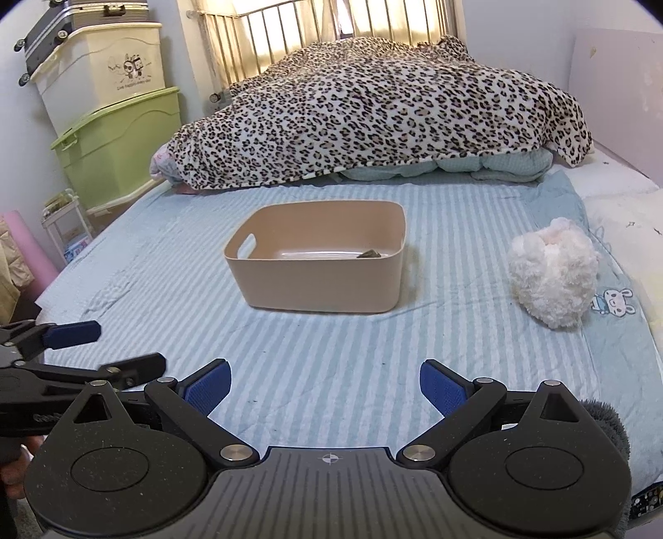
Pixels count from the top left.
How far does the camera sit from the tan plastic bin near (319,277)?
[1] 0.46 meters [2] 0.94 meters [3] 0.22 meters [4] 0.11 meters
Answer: 1
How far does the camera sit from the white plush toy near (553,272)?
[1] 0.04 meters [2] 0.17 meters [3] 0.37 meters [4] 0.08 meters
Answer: 3
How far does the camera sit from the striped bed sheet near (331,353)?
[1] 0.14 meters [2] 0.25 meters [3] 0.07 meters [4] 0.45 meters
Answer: 4
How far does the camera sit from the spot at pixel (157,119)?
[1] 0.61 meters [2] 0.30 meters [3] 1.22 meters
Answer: 3
